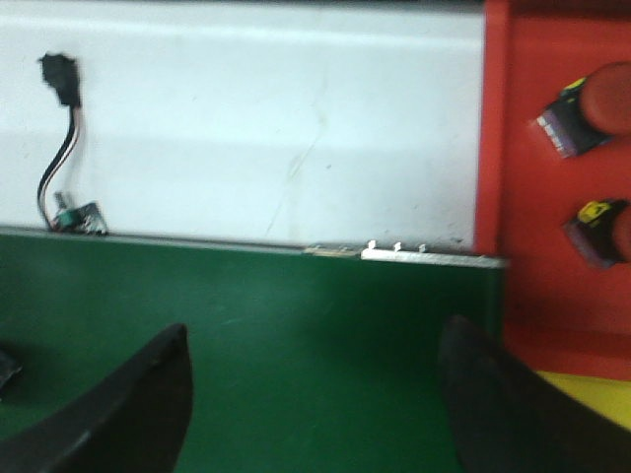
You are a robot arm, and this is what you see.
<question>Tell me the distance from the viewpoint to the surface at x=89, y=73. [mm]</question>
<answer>roughly 360mm</answer>
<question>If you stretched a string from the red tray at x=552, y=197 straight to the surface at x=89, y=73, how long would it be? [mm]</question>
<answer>roughly 337mm</answer>
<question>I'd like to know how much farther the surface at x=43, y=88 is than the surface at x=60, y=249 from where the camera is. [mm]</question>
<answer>roughly 77mm</answer>
